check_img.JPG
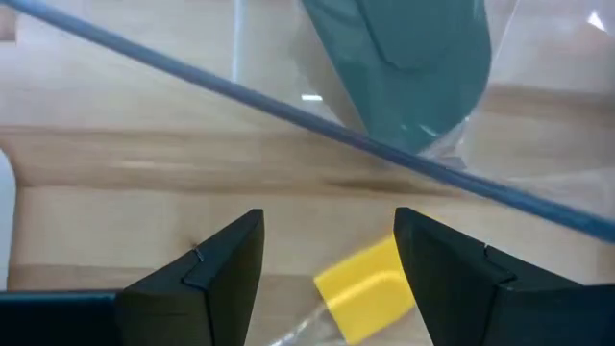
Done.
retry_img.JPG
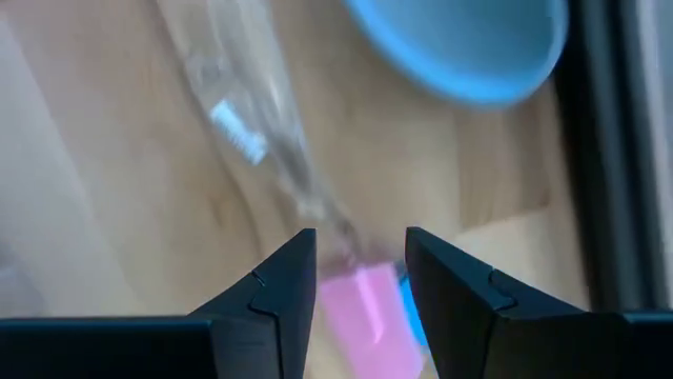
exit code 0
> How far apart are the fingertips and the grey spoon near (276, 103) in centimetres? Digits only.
6.2
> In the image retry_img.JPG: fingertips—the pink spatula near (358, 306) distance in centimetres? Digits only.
3.9
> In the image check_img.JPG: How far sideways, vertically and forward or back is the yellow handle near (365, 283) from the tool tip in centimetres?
right: 1.5, down: 3.5, forward: 1.2
